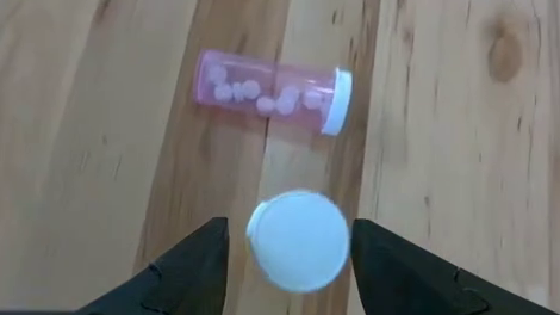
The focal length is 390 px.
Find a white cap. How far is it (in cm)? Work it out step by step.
Pixel: (298, 232)
Edge pixels: (285, 194), (317, 289)
Size in pixels = sqrt((317 - 285)^2 + (289 - 194)^2) = 100 px
True size ≈ 2.6 cm
Depth = focal length * true size / size in pixels = 390 * 2.6 / 100 = 10.1 cm
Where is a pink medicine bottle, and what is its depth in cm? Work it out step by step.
Pixel: (255, 87)
Edge pixels: (194, 78), (348, 104)
Size in pixels = sqrt((348 - 194)^2 + (104 - 78)^2) = 156 px
True size ≈ 6.4 cm
Depth = focal length * true size / size in pixels = 390 * 6.4 / 156 = 16.0 cm
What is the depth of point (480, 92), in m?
0.186
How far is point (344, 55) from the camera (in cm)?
18.4
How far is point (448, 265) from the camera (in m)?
0.078
